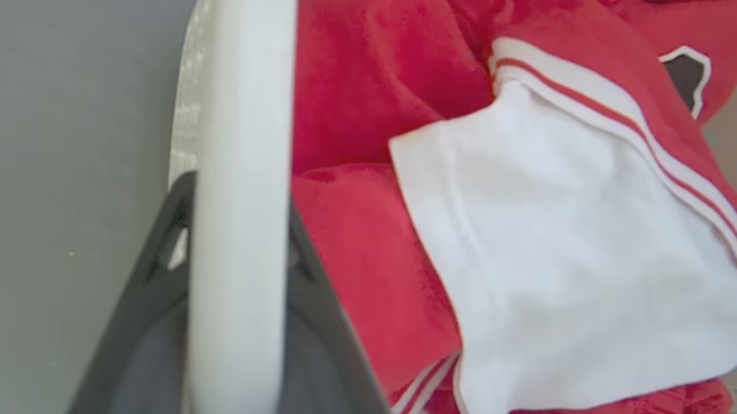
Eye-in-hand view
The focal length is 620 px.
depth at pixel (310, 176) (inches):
6.8
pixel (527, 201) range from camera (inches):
7.2
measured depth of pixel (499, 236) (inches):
7.2
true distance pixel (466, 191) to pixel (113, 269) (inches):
4.9
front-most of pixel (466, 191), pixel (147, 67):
pixel (466, 191)
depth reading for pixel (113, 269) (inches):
8.4
